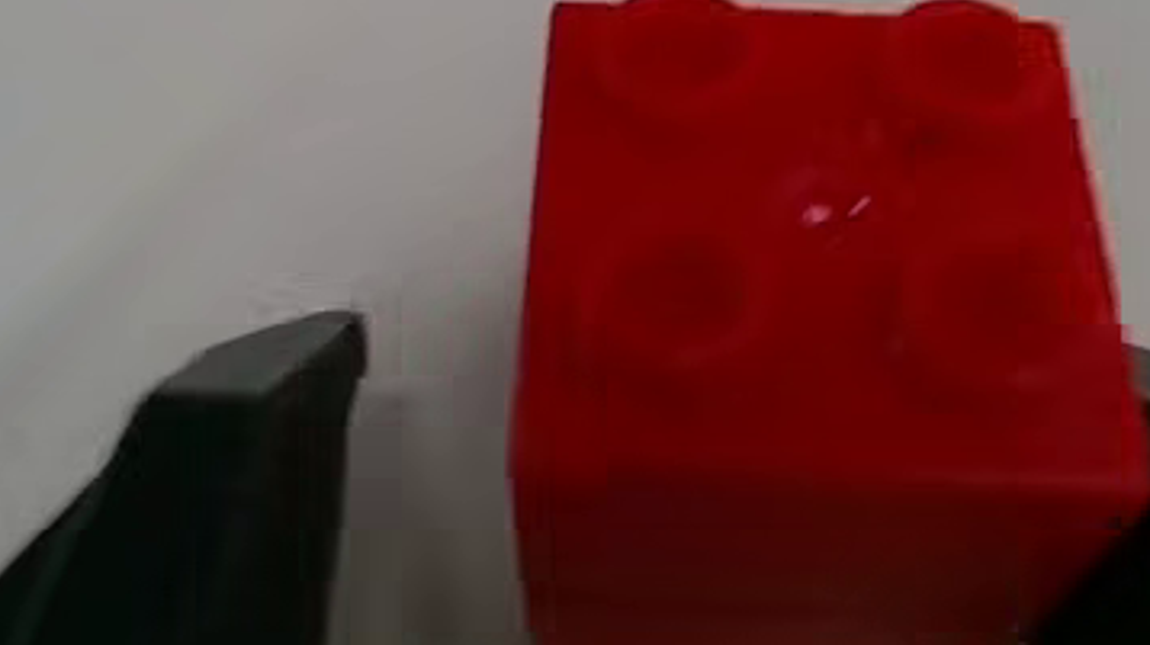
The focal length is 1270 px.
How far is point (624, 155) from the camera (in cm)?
7.4
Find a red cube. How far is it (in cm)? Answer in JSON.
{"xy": [833, 434], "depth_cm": 6.4}
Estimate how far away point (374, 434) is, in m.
0.10
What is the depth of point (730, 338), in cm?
6.5
